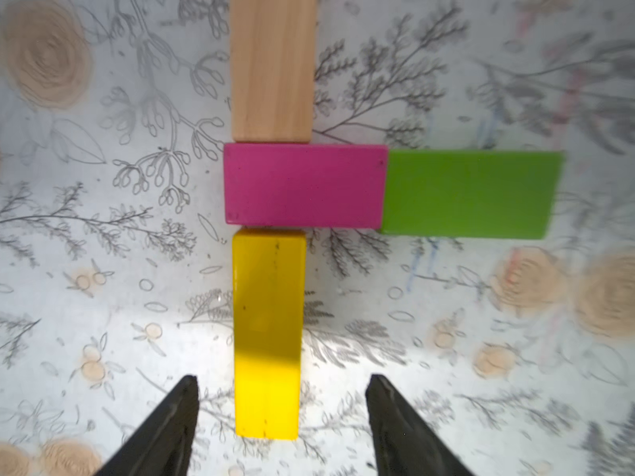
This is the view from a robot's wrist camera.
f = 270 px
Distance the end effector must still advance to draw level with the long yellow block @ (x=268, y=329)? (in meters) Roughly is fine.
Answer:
Approximately 0.02 m.
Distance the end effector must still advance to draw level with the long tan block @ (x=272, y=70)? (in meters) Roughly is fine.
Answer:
Approximately 0.05 m.
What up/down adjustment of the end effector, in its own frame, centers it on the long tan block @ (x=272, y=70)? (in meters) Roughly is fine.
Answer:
For the arm to point straight at the long tan block @ (x=272, y=70), its up/down shift in the gripper frame is 0.10 m up.
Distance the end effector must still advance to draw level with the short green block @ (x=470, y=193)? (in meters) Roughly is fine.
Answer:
Approximately 0.03 m.
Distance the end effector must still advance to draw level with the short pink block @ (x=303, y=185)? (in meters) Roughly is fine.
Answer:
Approximately 0.03 m.
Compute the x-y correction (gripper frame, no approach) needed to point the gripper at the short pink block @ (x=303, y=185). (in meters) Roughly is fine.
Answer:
Move the gripper 0.01 m to the right and 0.06 m up.
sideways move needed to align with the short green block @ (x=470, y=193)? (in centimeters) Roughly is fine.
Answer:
7 cm to the right, approximately.
